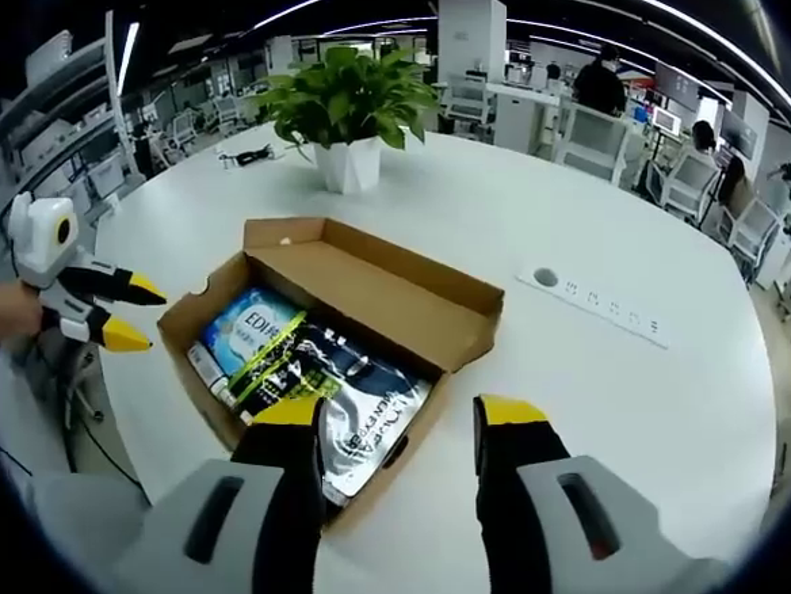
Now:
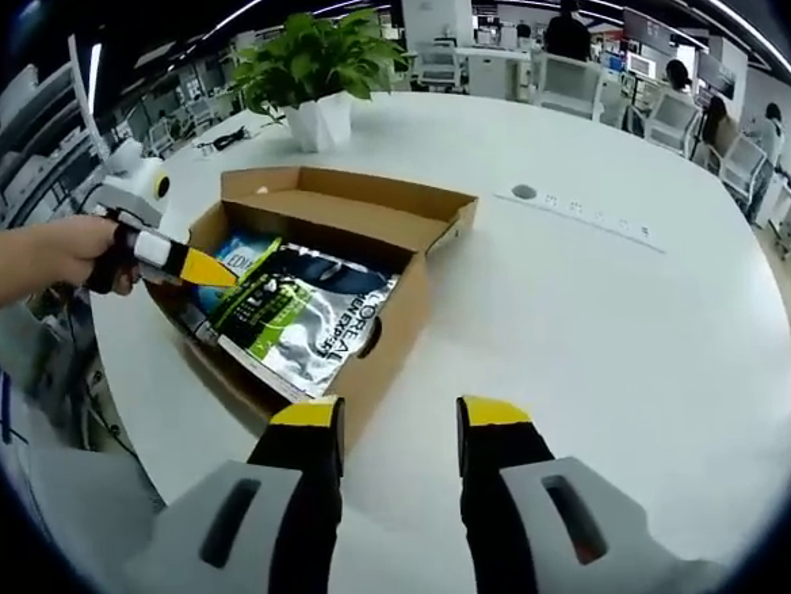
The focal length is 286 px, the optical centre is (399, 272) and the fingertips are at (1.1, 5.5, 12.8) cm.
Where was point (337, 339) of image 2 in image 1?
[363, 440]
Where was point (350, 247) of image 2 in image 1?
[378, 346]
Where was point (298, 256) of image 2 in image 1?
[324, 340]
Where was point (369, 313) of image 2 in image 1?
[393, 418]
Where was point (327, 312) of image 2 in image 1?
[353, 411]
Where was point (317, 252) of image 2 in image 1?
[344, 340]
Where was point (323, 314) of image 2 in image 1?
[349, 412]
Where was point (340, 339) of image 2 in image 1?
[365, 440]
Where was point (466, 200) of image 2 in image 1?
[494, 294]
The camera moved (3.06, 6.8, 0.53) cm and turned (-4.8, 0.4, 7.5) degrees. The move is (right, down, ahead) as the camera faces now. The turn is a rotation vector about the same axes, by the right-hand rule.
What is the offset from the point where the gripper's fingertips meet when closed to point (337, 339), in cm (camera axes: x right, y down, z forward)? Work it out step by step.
Same point in image 1: (363, 440)
Lens distortion: too large to triangulate
Depth ~ 19.7 cm
Right of the camera ~ -4.4 cm
Down from the camera ~ 4.8 cm
From the fingertips = (right, down, depth) - fingertips = (-4.4, 4.8, 19.7) - (1.1, 5.5, 12.8) = (-5.5, -0.7, 6.9) cm
Between the fingers? no
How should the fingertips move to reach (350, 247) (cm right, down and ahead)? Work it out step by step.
Same point in image 1: (378, 346)
Lens distortion: small
With the camera's turn undone = (378, 346) rotated by (4.8, -0.4, -7.5) degrees = (385, 323)
Parallax in y = 323 - 247 = 76 px
Pixels from centre = 323 - 272 = 51 px
Depth = (focal length * move down - pixels from centre * move ahead) / parallax = (286 * 6.8 - 51 * 0.53) / 76 = (1944.8 - 27.03) / 76 = 1917.77 / 76 = 25.2 cm
Right of the camera = (x - centre x) * depth / focal length = (350 - 399) * 25.2 / 286 = -4.3 cm
Down from the camera = (y - centre y) * depth / focal length = (247 - 272) * 25.2 / 286 = -2.2 cm
From the fingertips = (right, down, depth) - fingertips = (-4.3, -2.2, 25.2) - (1.1, 5.5, 12.8) = (-5.4, -7.7, 12.4) cm
Between the fingers? no
